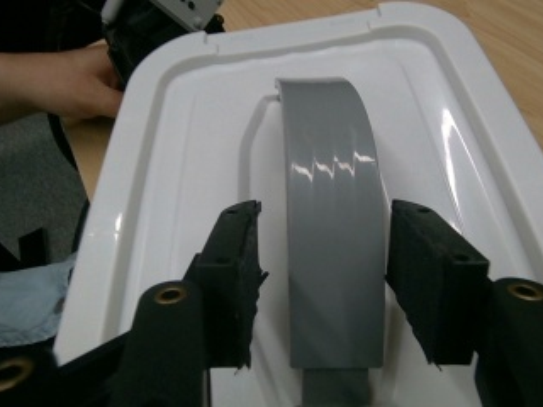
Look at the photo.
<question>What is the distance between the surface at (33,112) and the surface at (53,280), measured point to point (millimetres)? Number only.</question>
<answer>152</answer>
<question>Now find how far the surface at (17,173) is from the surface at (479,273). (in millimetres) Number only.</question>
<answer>1467</answer>
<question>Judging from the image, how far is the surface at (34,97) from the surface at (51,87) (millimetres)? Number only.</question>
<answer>20</answer>
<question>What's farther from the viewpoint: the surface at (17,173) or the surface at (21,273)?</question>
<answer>surface at (17,173)</answer>
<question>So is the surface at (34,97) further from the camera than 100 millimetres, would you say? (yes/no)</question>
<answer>Yes</answer>
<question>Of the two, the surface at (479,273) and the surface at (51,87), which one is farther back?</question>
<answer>surface at (51,87)</answer>
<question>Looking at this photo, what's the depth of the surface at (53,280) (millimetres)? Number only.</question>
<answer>351</answer>
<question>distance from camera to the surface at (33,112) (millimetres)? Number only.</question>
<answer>332</answer>
